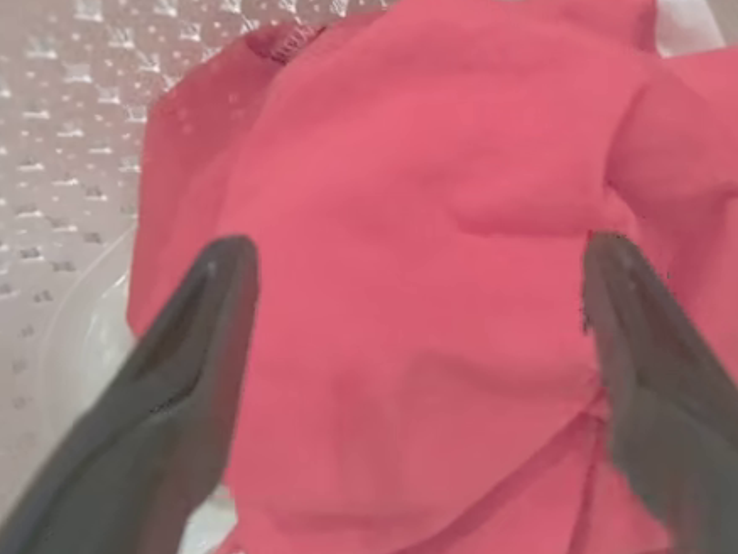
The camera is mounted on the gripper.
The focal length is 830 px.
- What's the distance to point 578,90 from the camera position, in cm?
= 13.7
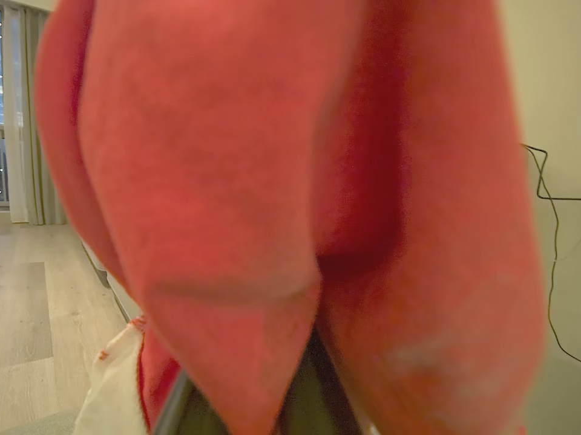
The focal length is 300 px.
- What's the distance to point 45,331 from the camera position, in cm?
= 109.0
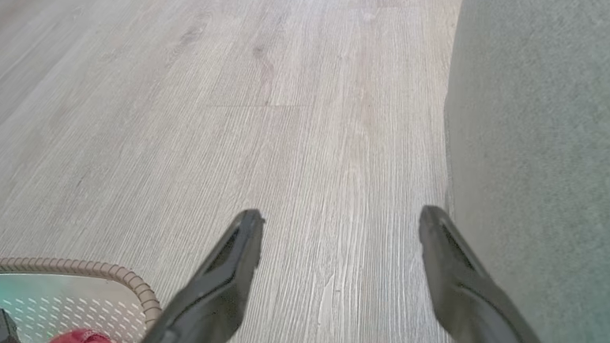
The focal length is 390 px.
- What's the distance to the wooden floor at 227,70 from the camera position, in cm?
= 71.9
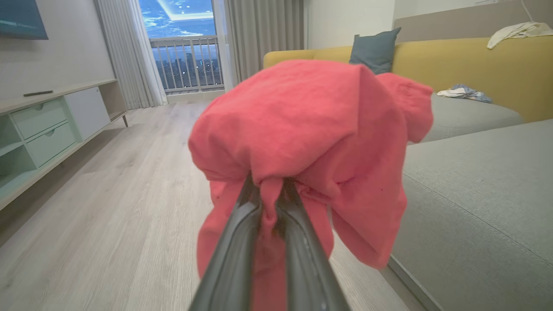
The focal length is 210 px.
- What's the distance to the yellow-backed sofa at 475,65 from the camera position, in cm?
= 113.3
